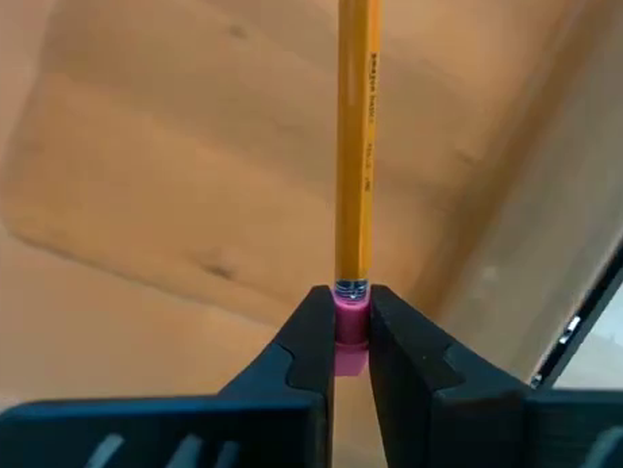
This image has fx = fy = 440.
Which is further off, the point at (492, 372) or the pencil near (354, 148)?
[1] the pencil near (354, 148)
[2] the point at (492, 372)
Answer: [1]
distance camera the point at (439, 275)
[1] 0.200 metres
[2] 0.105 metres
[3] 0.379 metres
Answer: [1]
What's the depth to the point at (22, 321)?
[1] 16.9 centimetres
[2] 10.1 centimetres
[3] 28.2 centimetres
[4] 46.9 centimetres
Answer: [1]
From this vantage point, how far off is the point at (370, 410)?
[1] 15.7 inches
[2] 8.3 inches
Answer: [2]
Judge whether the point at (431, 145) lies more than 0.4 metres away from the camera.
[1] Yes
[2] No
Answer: [2]
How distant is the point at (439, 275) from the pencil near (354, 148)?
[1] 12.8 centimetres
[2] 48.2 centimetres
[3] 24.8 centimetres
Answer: [1]
